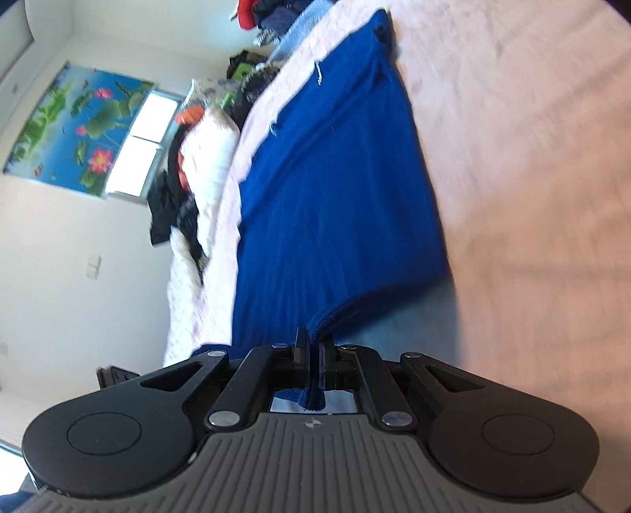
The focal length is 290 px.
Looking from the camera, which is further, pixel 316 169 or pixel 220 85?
pixel 220 85

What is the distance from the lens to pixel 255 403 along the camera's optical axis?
64 mm

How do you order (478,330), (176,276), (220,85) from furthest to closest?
1. (220,85)
2. (176,276)
3. (478,330)

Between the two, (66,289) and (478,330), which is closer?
(478,330)

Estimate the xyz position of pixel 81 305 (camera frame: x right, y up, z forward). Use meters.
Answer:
(-1.758, -0.312, 1.724)

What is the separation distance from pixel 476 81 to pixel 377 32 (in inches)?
7.68

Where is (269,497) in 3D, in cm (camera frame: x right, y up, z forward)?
(-0.7, -3.7, 3.6)

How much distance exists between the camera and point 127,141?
2.011 metres

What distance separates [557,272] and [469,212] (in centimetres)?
7.3

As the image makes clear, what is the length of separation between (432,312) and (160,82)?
10.058ft

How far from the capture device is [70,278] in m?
1.692

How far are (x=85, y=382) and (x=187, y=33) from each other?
3206 millimetres

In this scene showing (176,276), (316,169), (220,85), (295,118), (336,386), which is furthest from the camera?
(220,85)

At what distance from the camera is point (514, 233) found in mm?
139

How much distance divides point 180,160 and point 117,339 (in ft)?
5.183

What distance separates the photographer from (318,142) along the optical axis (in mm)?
382

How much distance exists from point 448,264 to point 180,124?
1228mm

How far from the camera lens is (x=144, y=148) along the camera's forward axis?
209.9 centimetres

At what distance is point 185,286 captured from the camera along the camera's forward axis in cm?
105.6

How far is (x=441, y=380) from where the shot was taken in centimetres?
7.6

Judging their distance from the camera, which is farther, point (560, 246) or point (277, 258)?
point (277, 258)

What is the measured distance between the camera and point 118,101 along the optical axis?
1929 mm

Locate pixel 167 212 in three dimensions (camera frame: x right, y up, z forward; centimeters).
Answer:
(-64.0, 23.1, 117.7)
